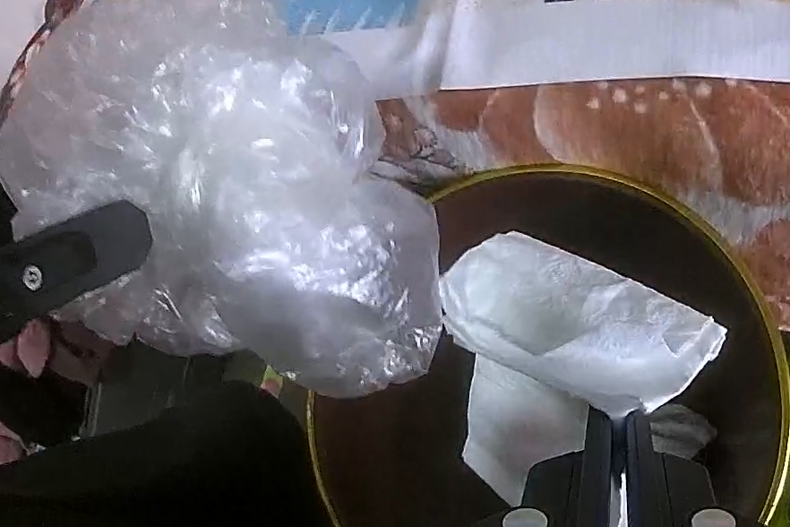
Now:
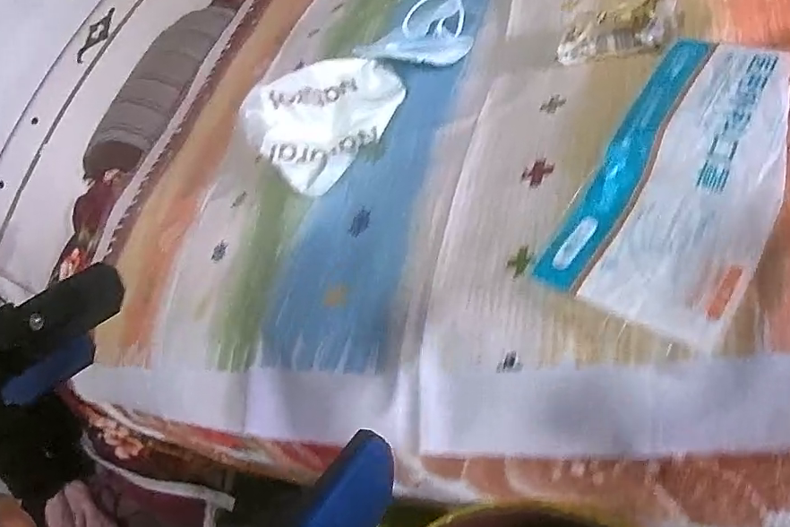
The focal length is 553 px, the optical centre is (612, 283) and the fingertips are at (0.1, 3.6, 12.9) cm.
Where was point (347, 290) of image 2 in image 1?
out of view
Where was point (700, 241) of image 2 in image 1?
out of view
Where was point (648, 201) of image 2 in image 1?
out of view
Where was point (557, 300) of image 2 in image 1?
out of view
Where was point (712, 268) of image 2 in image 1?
out of view
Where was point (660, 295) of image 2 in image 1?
out of view
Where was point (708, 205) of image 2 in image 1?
out of view
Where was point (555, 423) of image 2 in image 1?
[603, 45]
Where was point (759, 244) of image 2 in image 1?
out of view
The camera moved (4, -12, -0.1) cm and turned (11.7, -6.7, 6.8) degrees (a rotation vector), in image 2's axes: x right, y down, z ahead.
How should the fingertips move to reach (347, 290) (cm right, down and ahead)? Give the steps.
In image 1: out of view, so can't triangulate
Depth by eye ~ 32.5 cm
Right of the camera ~ -17.0 cm
Down from the camera ~ 0.5 cm
From the fingertips = (right, down, depth) - fingertips = (-17.0, 0.5, 32.5) - (0.1, 3.6, 12.9) = (-17.1, -3.1, 19.6) cm
Would closing now pinch that exact spot? no
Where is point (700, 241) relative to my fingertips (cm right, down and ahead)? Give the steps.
In image 1: out of view, so can't triangulate
Depth by eye ~ 25.2 cm
Right of the camera = (x - centre x) * depth / focal length = (700 - 612) * 25.2 / 553 = 4.0 cm
Down from the camera = (y - centre y) * depth / focal length = (241 - 283) * 25.2 / 553 = -1.9 cm
From the fingertips = (right, down, depth) - fingertips = (4.0, -1.9, 25.2) - (0.1, 3.6, 12.9) = (3.9, -5.5, 12.3) cm
Would closing now pinch that exact spot? no
